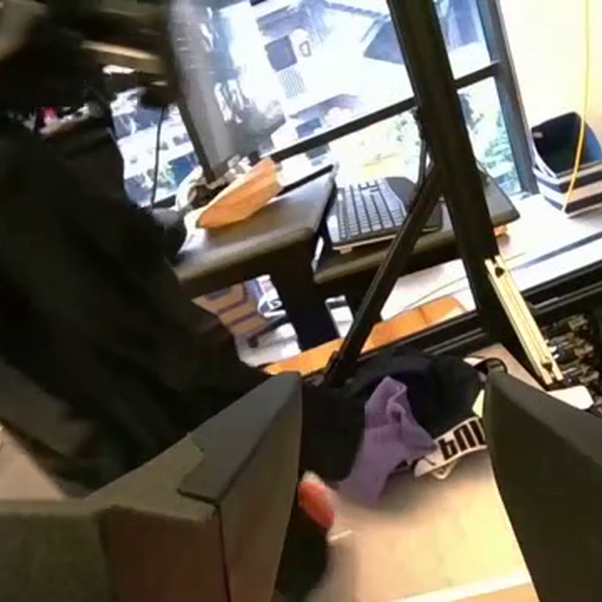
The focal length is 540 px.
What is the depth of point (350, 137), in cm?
332.2
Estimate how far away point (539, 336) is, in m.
0.589
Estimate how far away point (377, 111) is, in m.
3.281
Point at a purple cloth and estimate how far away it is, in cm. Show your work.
Location: (397, 442)
Edges: (375, 499), (408, 401)
Size in pixels = sqrt((408 - 375)**2 + (499 - 401)**2) = 103 px
Real size ~ 9.0 cm
Depth = focal length * real size / size in pixels = 540 * 9.0 / 103 = 47.2 cm
